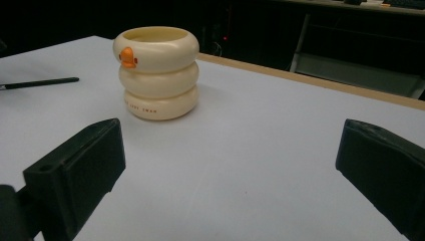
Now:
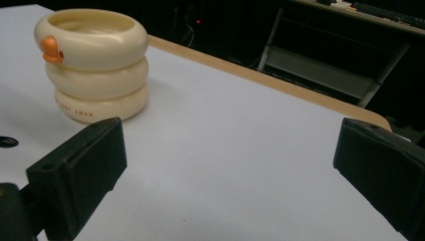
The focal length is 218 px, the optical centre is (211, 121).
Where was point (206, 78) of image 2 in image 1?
[246, 80]
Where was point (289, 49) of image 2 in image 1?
[319, 54]
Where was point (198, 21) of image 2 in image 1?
[225, 38]
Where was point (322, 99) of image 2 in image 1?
[363, 93]
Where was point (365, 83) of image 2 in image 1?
[410, 81]
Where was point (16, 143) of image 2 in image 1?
hidden
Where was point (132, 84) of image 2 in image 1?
[187, 84]
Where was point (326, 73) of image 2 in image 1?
[362, 75]
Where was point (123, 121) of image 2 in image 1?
[179, 117]
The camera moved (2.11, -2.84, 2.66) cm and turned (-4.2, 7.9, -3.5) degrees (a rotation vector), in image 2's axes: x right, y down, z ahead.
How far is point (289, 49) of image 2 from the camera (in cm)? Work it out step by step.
Match in image 1: (319, 54)
Lens distortion: small
Corrected for the turn = (319, 54) rotated by (4.2, -7.9, 3.5) degrees = (290, 46)
Parallax in y = 46 − 49 = -3 px, too small to triangulate
Depth ≈ 152.0 cm
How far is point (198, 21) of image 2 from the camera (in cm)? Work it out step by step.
Match in image 1: (225, 38)
Lens distortion: small
Corrected for the turn = (225, 38) rotated by (4.2, -7.9, 3.5) degrees = (201, 19)
Parallax in x = 201 − 198 = 3 px, too small to triangulate
Depth ≈ 172.3 cm
